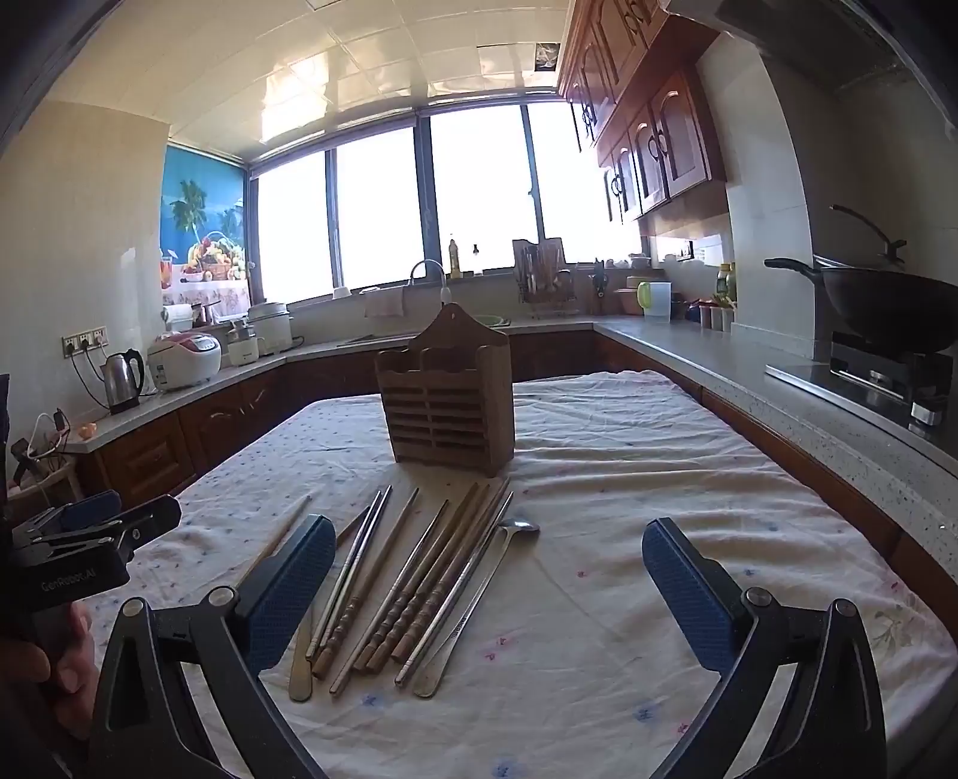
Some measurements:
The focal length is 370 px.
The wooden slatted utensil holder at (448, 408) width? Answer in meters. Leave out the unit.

0.154

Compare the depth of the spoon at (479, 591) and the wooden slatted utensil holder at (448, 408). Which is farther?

wooden slatted utensil holder

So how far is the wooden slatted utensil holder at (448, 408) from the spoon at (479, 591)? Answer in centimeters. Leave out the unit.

20.6

